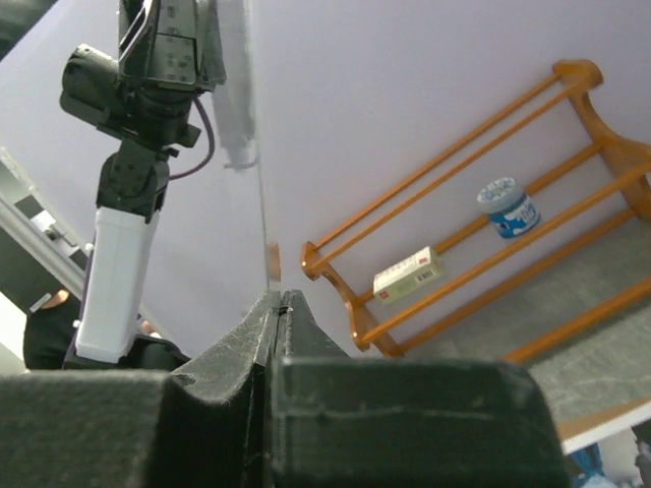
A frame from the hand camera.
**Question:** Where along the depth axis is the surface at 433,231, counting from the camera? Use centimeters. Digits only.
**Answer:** 78.6

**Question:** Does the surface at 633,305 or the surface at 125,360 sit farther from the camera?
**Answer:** surface at 633,305

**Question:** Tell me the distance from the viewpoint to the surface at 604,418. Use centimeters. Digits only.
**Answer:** 53.7

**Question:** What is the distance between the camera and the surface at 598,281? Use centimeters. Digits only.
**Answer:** 70.5

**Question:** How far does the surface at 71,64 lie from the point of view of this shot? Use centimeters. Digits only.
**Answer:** 41.2

